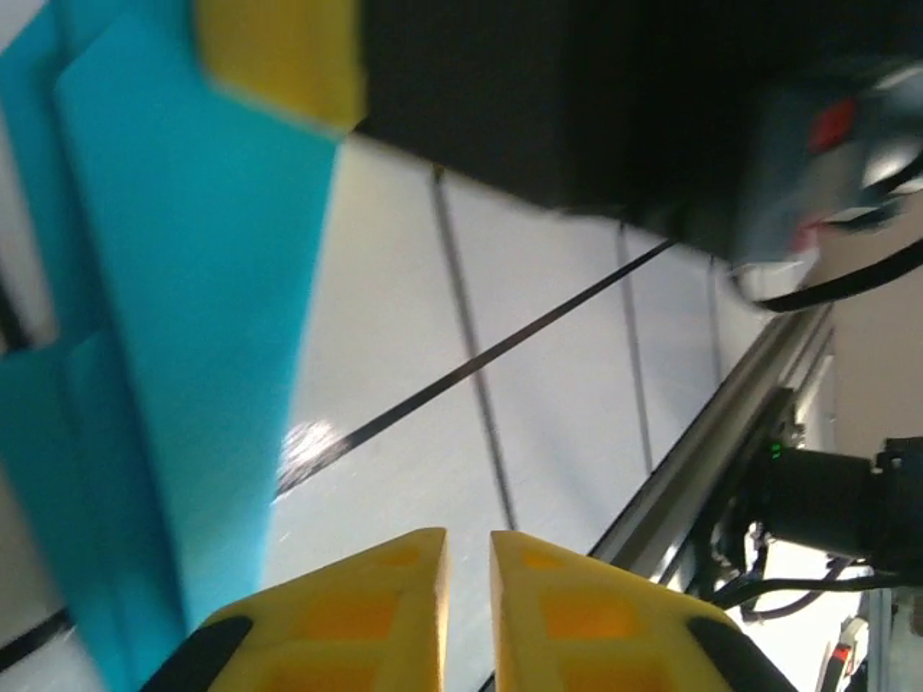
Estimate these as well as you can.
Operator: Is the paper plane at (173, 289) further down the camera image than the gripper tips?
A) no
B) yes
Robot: A)
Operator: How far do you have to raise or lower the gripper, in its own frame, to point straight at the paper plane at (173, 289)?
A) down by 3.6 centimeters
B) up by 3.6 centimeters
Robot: B)
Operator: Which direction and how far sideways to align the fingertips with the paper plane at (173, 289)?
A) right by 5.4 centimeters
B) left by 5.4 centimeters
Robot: B)
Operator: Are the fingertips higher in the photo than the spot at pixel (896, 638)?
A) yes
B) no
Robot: A)
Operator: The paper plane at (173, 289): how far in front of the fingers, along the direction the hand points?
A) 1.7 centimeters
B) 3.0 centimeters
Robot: B)
